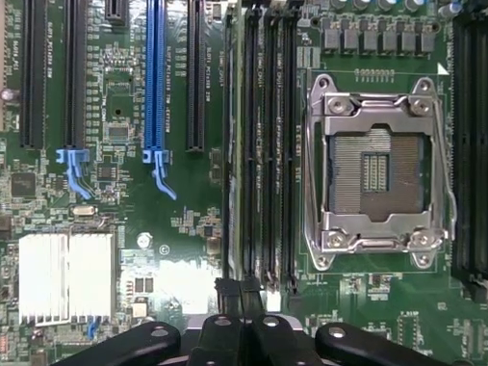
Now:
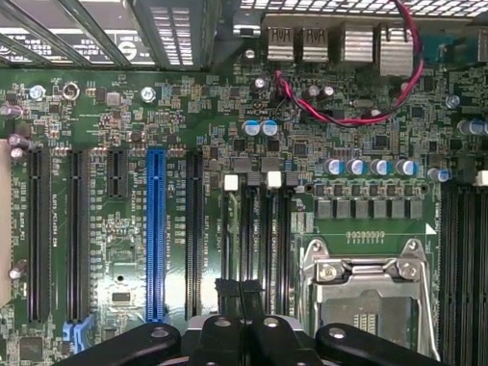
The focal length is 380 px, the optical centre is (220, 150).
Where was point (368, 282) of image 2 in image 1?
[378, 115]
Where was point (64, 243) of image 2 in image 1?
[59, 74]
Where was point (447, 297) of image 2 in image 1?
[461, 137]
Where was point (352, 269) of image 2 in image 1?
[362, 103]
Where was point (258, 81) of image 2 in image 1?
out of view
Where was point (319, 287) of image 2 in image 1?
[327, 119]
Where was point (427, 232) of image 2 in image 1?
[439, 72]
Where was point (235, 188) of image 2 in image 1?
[238, 1]
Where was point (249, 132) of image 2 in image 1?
out of view
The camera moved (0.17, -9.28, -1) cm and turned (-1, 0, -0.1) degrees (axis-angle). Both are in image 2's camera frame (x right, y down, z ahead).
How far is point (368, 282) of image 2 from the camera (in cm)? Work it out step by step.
In image 1: (378, 115)
Lens distortion: small
Corrected for the turn = (378, 115) rotated by (1, 0, 0.1) degrees = (378, 109)
Disparity in y = 109 - 282 = -173 px
Pixels from centre = 109 - 150 = -41 px
Depth = (focal length * move down - pixels from centre * move ahead) / disparity = (380 * (-9.28) - (-41) * (-1)) / (-173) = (-3526.4 - 41) / (-173) = -3567.4 / (-173) = 20.6 cm
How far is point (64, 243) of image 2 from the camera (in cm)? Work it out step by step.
In image 1: (59, 74)
Lens distortion: small
Corrected for the turn = (59, 74) rotated by (1, 0, 0.1) degrees = (59, 67)
Disparity in y = 67 - 243 = -176 px
Pixels from centre = 67 - 150 = -83 px
Depth = (focal length * move down - pixels from centre * move ahead) / disparity = (380 * (-9.28) - (-83) * (-1)) / (-176) = (-3526.4 - 83) / (-176) = -3609.4 / (-176) = 20.5 cm
